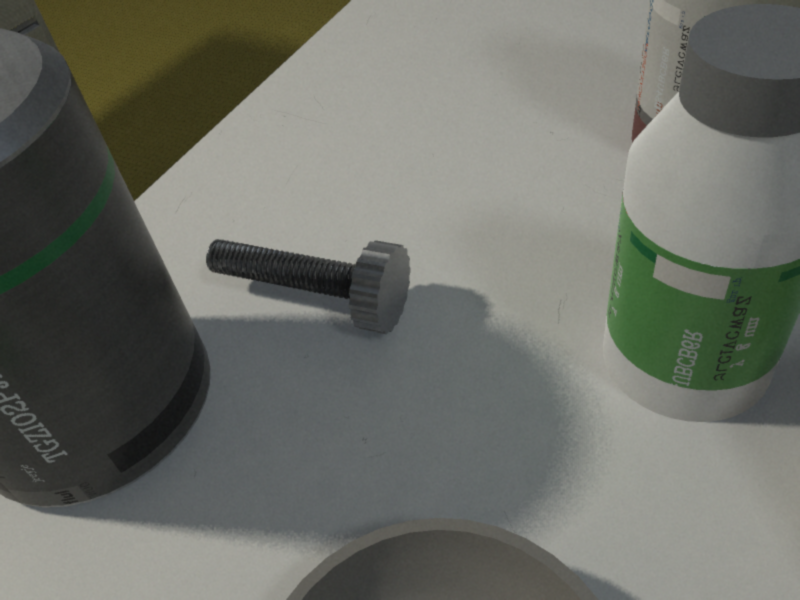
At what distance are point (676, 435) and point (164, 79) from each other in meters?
1.82

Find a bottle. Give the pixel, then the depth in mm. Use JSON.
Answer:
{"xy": [712, 224], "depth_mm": 157}

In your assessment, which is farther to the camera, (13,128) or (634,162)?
(634,162)

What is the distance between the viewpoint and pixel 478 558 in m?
0.17

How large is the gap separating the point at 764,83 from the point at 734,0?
0.10m

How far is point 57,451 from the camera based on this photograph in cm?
18.9

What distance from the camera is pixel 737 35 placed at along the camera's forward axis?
15.1 centimetres

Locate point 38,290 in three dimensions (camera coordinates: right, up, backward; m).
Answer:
(-0.078, 0.002, -0.159)

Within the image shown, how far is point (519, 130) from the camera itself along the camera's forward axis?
12.17 inches

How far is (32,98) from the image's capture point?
15.1cm

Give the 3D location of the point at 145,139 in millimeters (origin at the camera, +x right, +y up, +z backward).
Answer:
(-560, 353, -1630)

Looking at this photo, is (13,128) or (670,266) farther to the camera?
(670,266)

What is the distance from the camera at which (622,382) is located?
0.21 meters

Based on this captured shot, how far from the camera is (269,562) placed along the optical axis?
19.3 centimetres

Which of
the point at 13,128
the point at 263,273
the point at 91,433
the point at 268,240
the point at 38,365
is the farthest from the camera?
the point at 268,240

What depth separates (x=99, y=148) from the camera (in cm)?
17.1

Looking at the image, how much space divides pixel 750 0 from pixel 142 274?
194 mm

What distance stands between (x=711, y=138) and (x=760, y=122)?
0.40 inches
